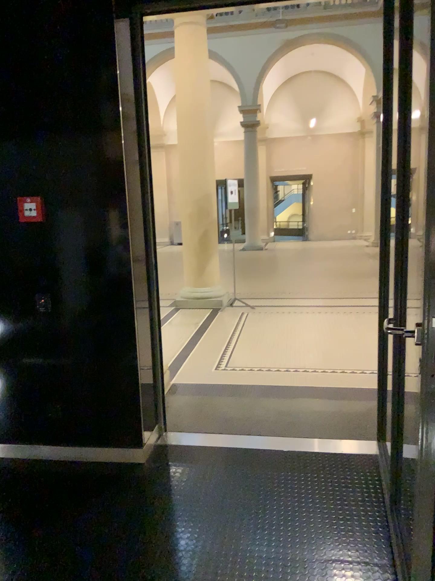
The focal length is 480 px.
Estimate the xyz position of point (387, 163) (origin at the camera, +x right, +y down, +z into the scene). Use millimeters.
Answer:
(688, -485, 1941)

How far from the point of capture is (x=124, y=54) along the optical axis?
2.44 m

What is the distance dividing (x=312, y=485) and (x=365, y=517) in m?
0.31

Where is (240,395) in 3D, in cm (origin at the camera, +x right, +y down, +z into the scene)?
(18, 84, 368)

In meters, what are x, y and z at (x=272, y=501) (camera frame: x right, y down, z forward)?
(0.27, 1.07, 2.37)

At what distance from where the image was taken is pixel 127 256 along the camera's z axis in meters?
2.60

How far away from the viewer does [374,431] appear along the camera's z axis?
300 centimetres

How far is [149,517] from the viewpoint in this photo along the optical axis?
231 centimetres

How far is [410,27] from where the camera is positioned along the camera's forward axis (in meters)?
1.69

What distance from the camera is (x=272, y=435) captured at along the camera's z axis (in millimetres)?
2992

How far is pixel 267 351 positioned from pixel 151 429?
6.22 feet

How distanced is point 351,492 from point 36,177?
2.31 metres

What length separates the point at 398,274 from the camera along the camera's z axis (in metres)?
1.98

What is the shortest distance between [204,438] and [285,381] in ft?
3.71

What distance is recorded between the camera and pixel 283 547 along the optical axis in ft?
6.86

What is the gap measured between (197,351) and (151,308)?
195 cm

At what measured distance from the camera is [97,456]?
2789mm

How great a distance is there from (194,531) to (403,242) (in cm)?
157
